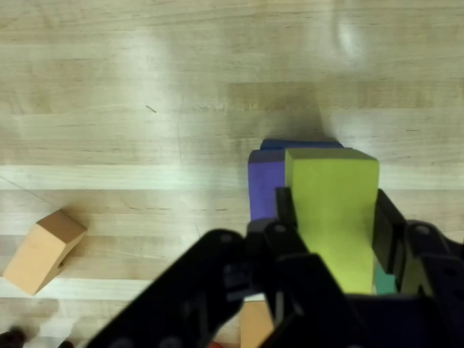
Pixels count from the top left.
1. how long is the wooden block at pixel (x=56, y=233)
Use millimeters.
It's 85 millimeters long.
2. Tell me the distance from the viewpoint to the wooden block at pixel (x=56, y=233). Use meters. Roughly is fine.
Close to 0.35 meters.
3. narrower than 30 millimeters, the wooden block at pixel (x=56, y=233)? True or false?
false
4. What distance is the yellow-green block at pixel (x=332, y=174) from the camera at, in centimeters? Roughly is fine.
Maybe 15 centimeters.
